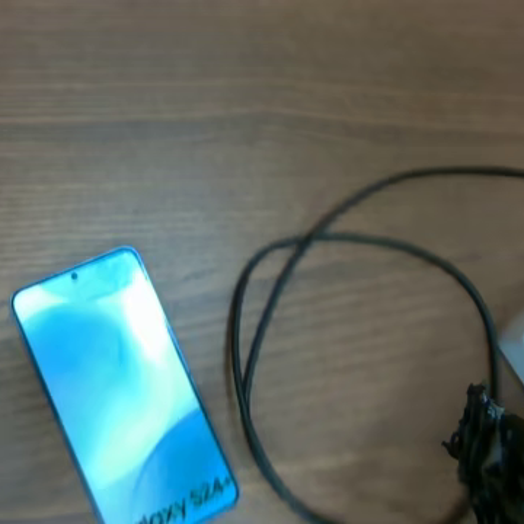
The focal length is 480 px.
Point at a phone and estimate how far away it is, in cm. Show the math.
Pixel: (109, 364)
Edge pixels: (62, 425), (188, 372)
Span in pixels = sqrt((188 - 62)^2 + (425 - 372)^2) = 137 px
True span: about 7.3 cm
Distance from the camera = focal length * true span / span in pixels = 480 * 7.3 / 137 = 25.6 cm
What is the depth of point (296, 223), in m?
0.30
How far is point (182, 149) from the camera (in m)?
0.29
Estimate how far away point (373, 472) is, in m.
0.29
